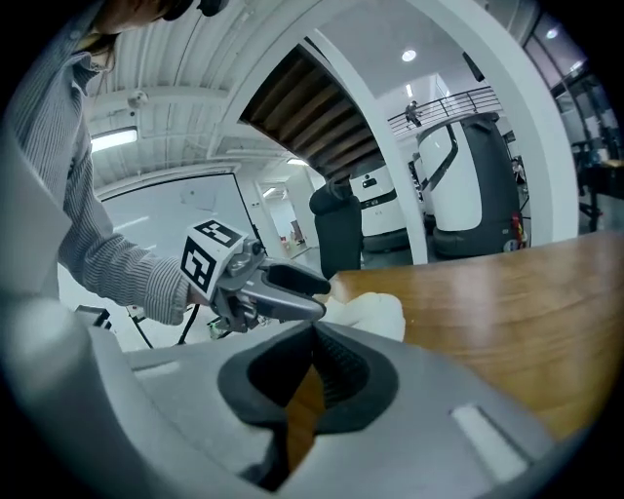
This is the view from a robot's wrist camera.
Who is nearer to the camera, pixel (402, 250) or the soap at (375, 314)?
The soap at (375, 314) is in front.

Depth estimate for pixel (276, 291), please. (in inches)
Approximately 6 inches.

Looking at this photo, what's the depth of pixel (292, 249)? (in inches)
It's about 164 inches away.

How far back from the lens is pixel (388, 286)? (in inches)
Roughly 13 inches.

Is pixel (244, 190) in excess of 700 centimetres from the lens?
no

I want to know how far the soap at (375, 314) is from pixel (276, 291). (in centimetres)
That's roughly 13 centimetres.

